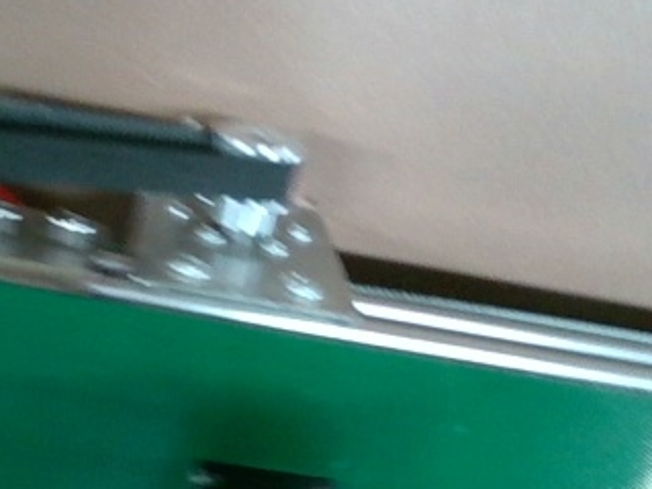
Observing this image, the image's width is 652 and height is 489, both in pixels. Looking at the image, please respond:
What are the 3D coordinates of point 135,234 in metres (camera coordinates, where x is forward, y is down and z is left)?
(0.170, -0.002, 0.041)

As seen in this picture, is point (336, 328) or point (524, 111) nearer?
point (336, 328)

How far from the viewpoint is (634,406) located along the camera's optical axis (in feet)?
0.602

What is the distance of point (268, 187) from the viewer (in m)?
0.181

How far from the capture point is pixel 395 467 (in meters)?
0.180

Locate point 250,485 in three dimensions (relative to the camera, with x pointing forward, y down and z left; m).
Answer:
(0.169, 0.053, 0.017)

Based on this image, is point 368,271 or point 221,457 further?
point 368,271

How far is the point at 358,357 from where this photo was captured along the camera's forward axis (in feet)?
0.548

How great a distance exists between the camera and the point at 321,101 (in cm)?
21.4

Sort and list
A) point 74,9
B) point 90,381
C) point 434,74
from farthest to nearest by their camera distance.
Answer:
point 434,74, point 74,9, point 90,381

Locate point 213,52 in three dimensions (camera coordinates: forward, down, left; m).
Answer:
(0.205, -0.049, 0.029)

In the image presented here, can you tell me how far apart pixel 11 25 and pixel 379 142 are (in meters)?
0.100

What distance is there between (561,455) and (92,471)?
0.107m

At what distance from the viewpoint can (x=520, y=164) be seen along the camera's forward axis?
0.231m

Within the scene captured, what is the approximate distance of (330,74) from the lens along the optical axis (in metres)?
0.212

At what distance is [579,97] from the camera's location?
225 millimetres

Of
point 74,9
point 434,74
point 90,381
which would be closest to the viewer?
point 90,381

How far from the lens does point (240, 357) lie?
0.163 metres

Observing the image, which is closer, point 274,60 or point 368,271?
point 274,60

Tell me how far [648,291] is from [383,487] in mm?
119

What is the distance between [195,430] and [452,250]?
0.103 metres

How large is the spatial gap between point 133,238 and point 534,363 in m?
0.091

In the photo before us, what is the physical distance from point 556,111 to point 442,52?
0.037 m
